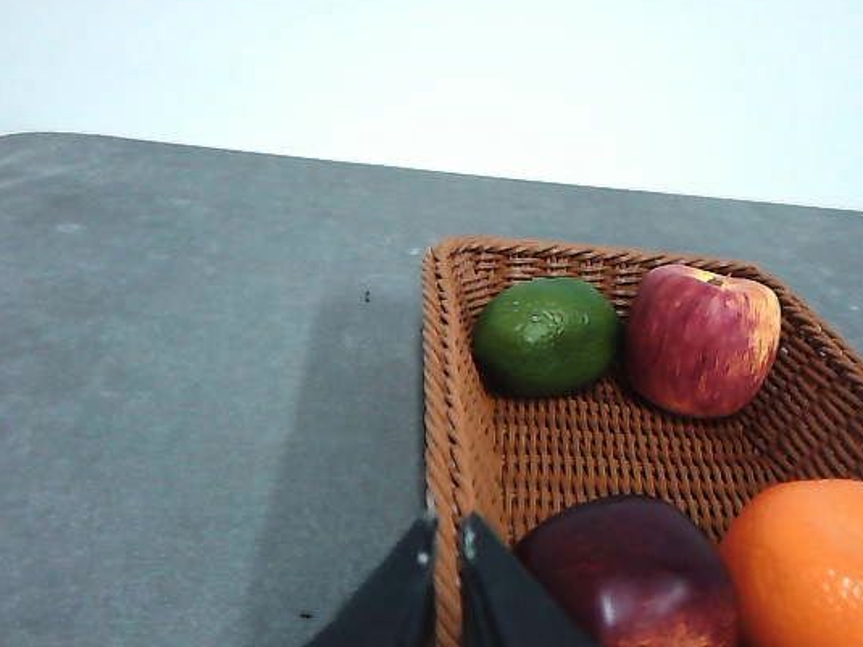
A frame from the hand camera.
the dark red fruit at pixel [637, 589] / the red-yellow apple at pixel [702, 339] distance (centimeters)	16.5
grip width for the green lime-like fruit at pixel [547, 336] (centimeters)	7.0
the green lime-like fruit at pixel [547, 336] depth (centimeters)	33.6
